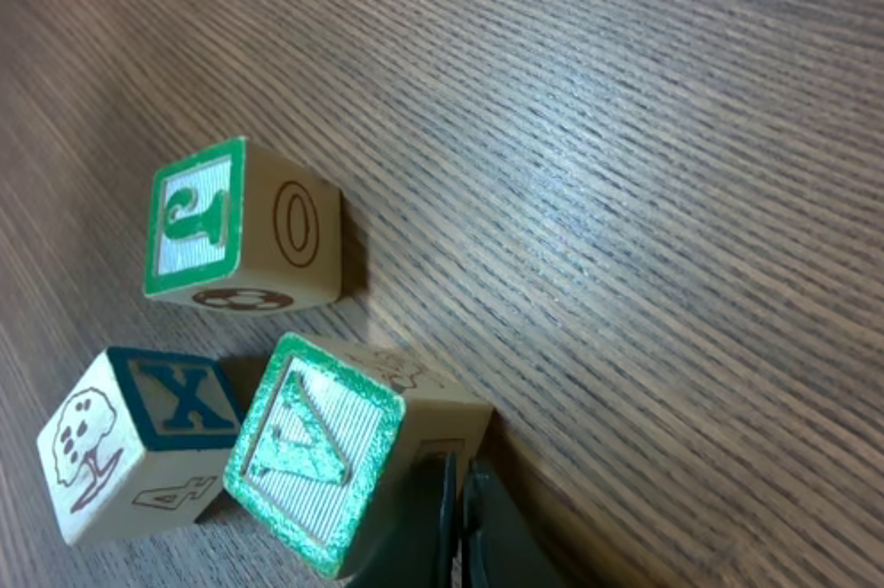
To hold on to the circle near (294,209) with a single half-width crop, which side should I cut away, right or left?
right
Pulling the circle toward the side edge of the photo it's closest to: right or left?
left
